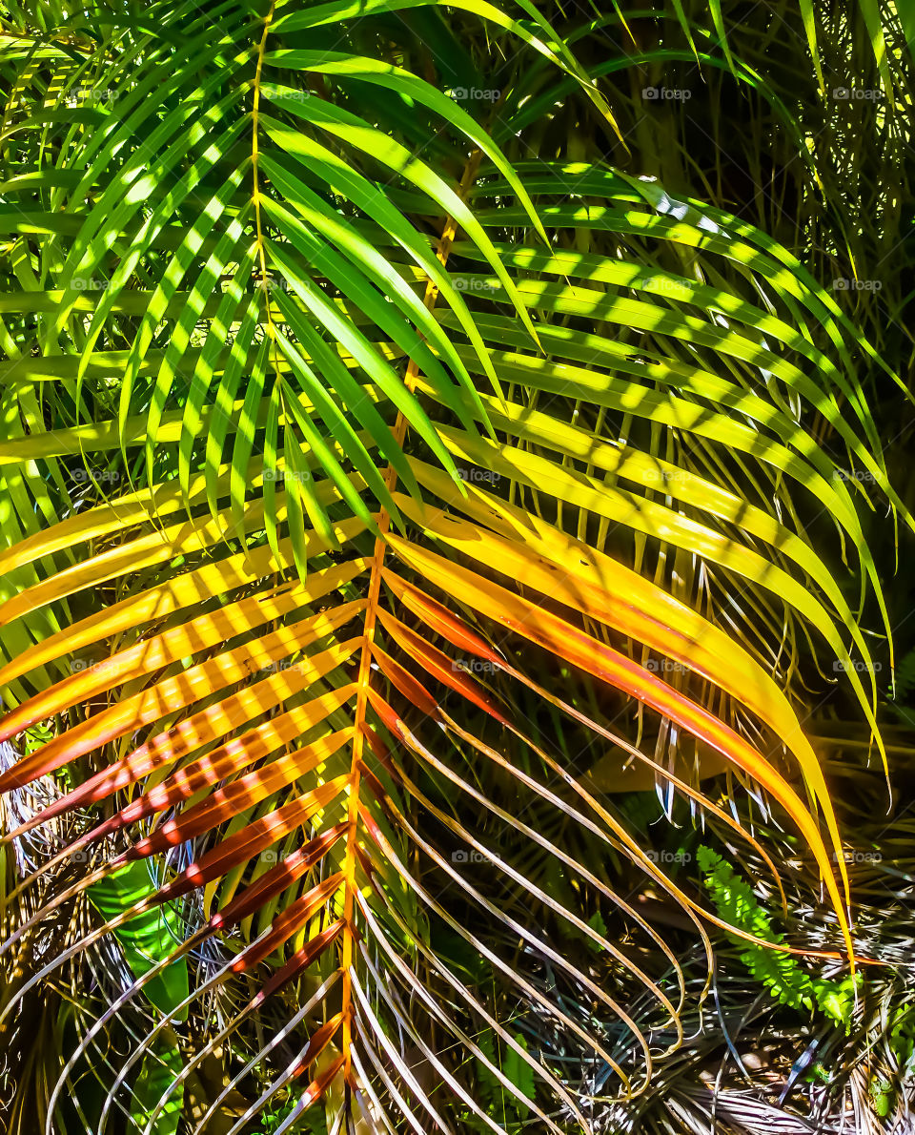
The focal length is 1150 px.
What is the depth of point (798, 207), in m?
1.09
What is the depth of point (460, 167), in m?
0.95
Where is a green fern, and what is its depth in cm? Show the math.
Position in the image: (766, 959)
Edge pixels: (697, 853), (846, 1029)
Size in the image = √((846 − 697)² + (1029 − 853)²) = 231 px
Real size ≈ 22.4 cm
Depth = focal length × real size / size in the image = 1150 × 22.4 / 231 = 111.5 cm
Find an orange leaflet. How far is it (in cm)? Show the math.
Position in the image: (622, 681)
Edge pixels: (392, 535), (850, 937)
Size in the image = √((850 − 392)² + (937 − 535)²) = 609 px
Real size ≈ 39.3 cm
Depth = focal length × real size / size in the image = 1150 × 39.3 / 609 = 74.2 cm
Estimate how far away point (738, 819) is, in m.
1.16
